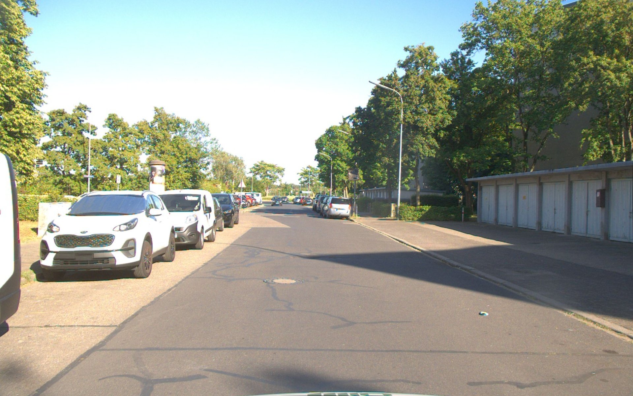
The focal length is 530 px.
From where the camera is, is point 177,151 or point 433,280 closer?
point 433,280

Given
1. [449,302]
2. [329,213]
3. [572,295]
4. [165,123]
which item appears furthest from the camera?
[165,123]

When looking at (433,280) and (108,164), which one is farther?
(108,164)

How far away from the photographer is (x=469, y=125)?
128 ft

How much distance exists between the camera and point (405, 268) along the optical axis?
12232 mm

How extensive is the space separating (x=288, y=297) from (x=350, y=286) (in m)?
1.56

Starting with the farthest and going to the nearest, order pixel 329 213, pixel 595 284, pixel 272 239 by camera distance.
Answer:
pixel 329 213
pixel 272 239
pixel 595 284

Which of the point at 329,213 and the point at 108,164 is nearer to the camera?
the point at 329,213

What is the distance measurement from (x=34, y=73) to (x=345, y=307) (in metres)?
24.3

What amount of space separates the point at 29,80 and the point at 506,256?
21.4 metres

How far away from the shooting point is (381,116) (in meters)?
37.2

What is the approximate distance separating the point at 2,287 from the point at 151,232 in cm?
531

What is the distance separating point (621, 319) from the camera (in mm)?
7254

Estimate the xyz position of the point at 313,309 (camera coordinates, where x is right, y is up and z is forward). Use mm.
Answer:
(-114, -1509, 7378)

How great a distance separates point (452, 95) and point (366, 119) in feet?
27.0

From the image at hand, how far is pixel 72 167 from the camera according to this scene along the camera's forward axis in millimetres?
49319

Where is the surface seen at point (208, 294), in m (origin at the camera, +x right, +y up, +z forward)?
(-1.78, -1.50, 8.38)

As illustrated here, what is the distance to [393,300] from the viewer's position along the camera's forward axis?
27.0 feet

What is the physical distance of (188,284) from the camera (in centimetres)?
944

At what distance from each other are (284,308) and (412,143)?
3266cm

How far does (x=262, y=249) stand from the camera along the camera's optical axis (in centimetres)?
1561

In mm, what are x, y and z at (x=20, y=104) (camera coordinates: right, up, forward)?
(-13660, 3897, 24154)

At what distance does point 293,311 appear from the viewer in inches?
288
